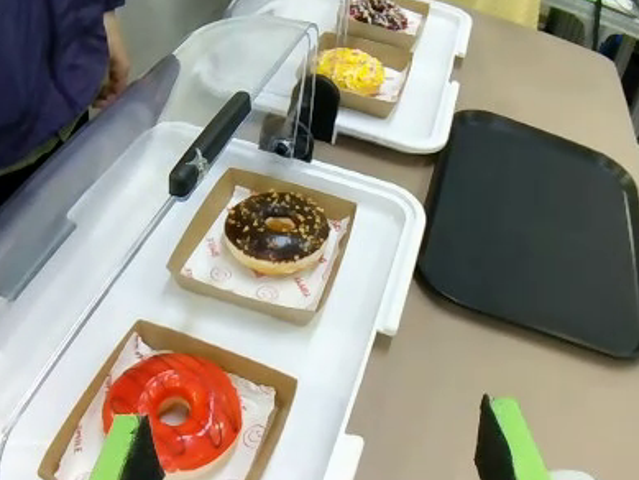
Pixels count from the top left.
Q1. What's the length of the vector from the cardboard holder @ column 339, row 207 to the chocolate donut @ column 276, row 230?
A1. 2.9 inches.

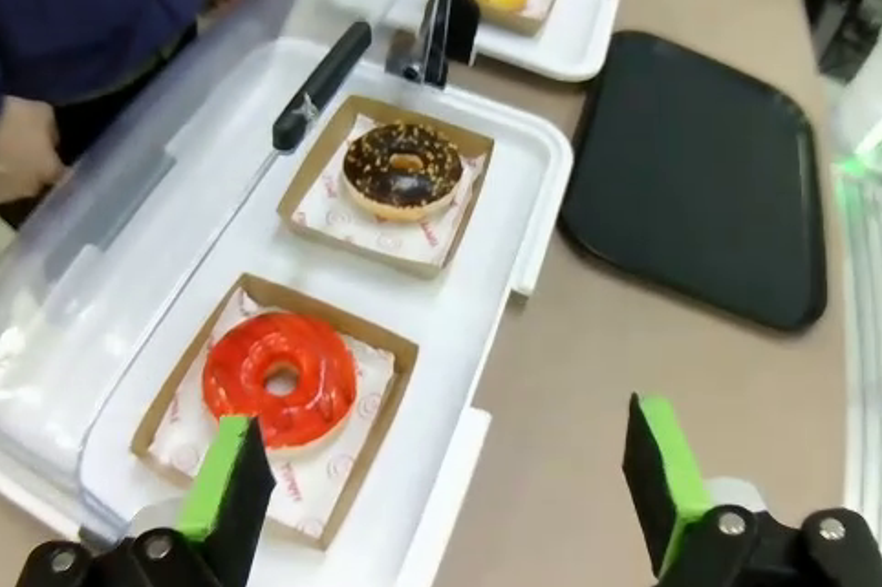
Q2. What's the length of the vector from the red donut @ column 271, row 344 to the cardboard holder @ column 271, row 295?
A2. 1.9 inches.

